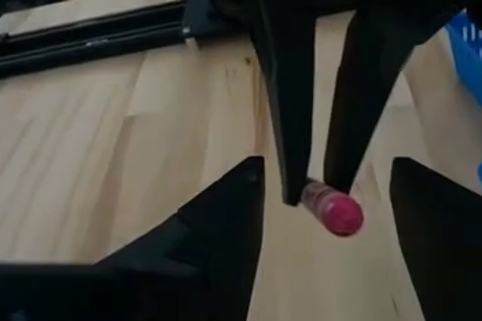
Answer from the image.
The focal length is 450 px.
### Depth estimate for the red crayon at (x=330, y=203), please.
~9.0 cm

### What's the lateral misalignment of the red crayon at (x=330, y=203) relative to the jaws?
left 0.2 cm

